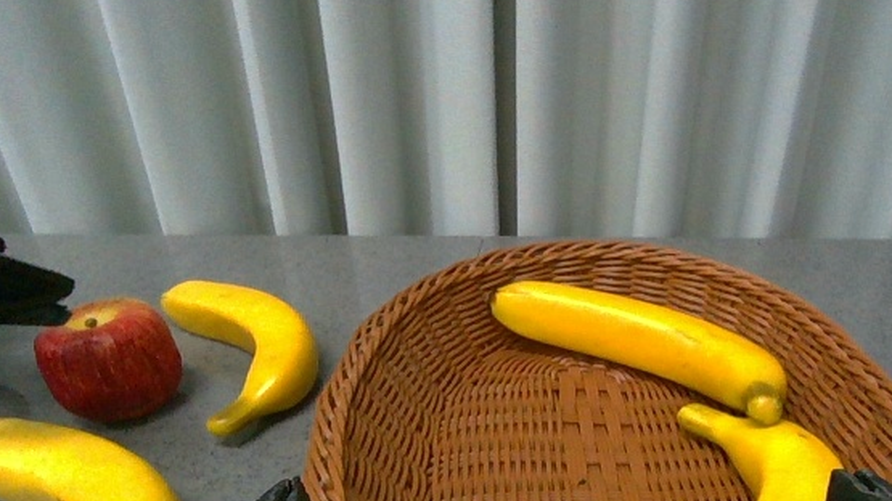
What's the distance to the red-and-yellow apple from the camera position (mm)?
347 mm

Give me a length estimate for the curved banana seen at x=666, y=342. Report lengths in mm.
175 mm

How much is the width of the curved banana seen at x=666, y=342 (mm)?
38 mm

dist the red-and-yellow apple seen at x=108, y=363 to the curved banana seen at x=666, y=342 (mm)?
308 mm

